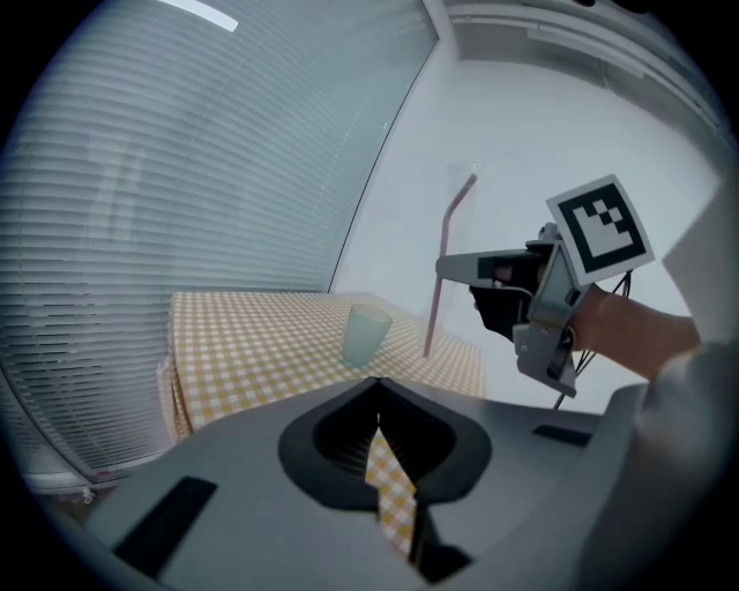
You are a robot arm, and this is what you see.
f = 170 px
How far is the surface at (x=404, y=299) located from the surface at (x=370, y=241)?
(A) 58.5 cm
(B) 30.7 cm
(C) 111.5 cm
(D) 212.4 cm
B
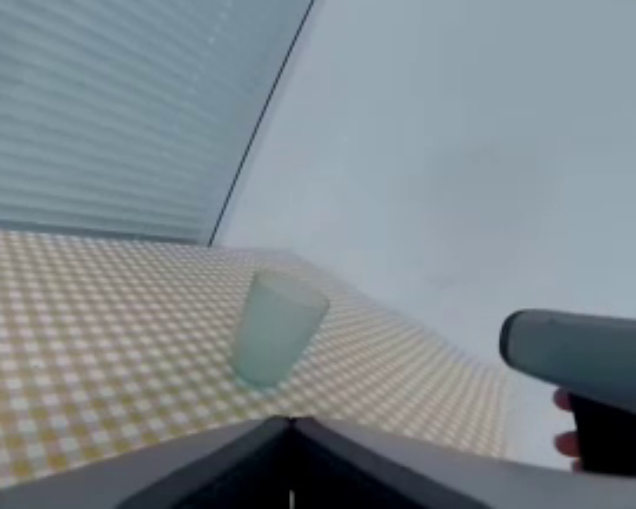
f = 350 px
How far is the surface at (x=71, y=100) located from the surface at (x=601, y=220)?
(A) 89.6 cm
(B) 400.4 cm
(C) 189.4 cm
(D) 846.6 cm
A
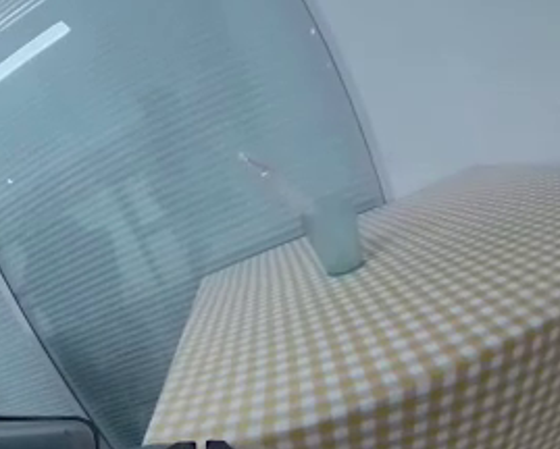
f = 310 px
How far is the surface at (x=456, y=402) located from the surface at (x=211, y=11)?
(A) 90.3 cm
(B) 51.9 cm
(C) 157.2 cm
A
